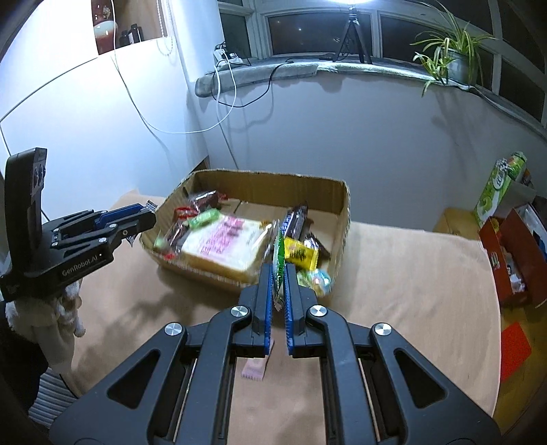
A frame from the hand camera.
1. Of the spot at pixel column 187, row 149 and the spot at pixel column 214, row 220, which is a longer way from the camera? Tell me briefly.
The spot at pixel column 187, row 149, it's more distant.
2. Can you tell how far the spot at pixel column 394, row 151 is from the camera? Tell me briefly.
0.557 metres or so.
3. In this picture, how far from the camera is the spot at pixel column 393, row 69? Tell me briefly.
The camera is 0.398 metres from the spot at pixel column 393, row 69.
4. the spot at pixel column 321, row 130 or the spot at pixel column 150, row 316 nearer to camera
Tell me briefly.
The nearer one is the spot at pixel column 150, row 316.
